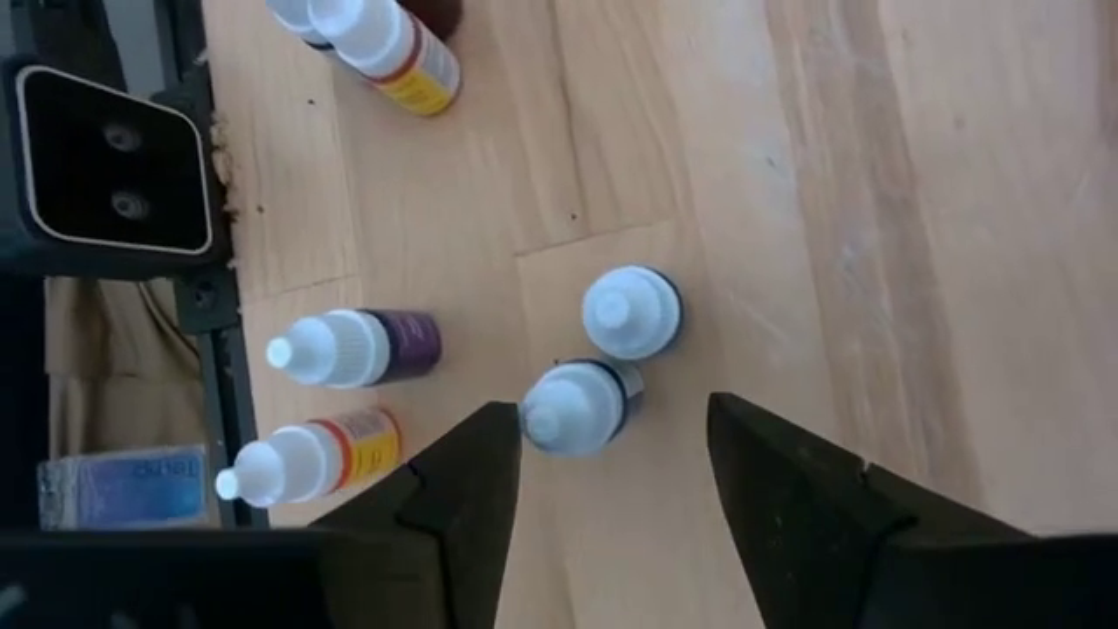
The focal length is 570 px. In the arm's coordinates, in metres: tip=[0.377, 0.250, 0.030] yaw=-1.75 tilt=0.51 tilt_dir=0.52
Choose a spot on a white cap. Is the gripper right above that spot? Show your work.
White cap: at (631, 303)
Spot straight below the gripper: (617, 413)
Error right in the picture ~ 0.005 m
Error up in the picture ~ 0.020 m
Picture right, in the arm's axes = (cos(yaw), sin(yaw)) = (cos(-1.75), sin(-1.75)) = (-0.178, -0.984)
Picture up, in the arm's axes = (-sin(yaw), cos(yaw)) = (0.984, -0.178)
Move = error right * picture right + error up * picture up = 0.005 * (-0.178, -0.984) + 0.020 * (0.984, -0.178) = (0.019, -0.008) m
New position = tip + move = (0.377, 0.250) + (0.019, -0.008) = (0.396, 0.242) m
Length of the move = sqrt(0.019**2 + (-0.008)**2) = 0.021 m
Lined up (within 0.02 m)? 0.021 >= 0.02, so no
